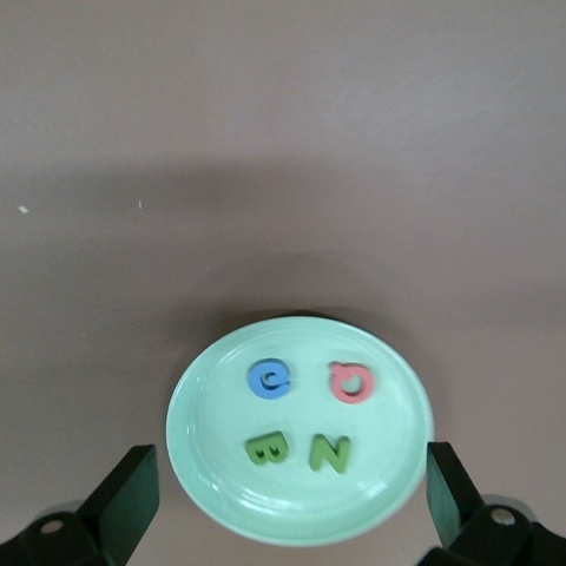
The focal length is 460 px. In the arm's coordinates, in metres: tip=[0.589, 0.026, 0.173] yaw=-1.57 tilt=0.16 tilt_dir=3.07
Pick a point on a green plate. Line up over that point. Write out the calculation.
Green plate: pixel (302, 454)
Going straight down, the gripper lands at: (307, 300)
Offset right in the picture ~ -0.006 m
Offset up in the picture ~ -0.127 m
Picture right, in the arm's axes = (cos(yaw), sin(yaw)) = (cos(-1.57), sin(-1.57)) = (0.001, -1.000)
Picture up, in the arm's axes = (-sin(yaw), cos(yaw)) = (1.000, 0.001)
Move = offset right * picture right + offset up * picture up = -0.006 * (0.001, -1.000) + (-0.127) * (1.000, 0.001) = (-0.127, 0.006) m
Goal = tip + move = (0.589, 0.026) + (-0.127, 0.006) = (0.462, 0.032) m
Length of the move = sqrt((-0.127)**2 + 0.006**2) = 0.127 m
Lined up before the move (within 0.02 m)? 0.127 >= 0.02, so no
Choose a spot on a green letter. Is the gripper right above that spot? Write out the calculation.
Green letter: pixel (336, 454)
Going straight down, the gripper lands at: (307, 300)
Offset right in the picture ~ 0.021 m
Offset up in the picture ~ -0.126 m
Picture right, in the arm's axes = (cos(yaw), sin(yaw)) = (cos(-1.57), sin(-1.57)) = (0.001, -1.000)
Picture up, in the arm's axes = (-sin(yaw), cos(yaw)) = (1.000, 0.001)
Move = offset right * picture right + offset up * picture up = 0.021 * (0.001, -1.000) + (-0.126) * (1.000, 0.001) = (-0.126, -0.021) m
Goal = tip + move = (0.589, 0.026) + (-0.126, -0.021) = (0.463, 0.005) m
Length of the move = sqrt((-0.126)**2 + (-0.021)**2) = 0.128 m
Lined up (within 0.02 m)? 0.128 >= 0.02, so no
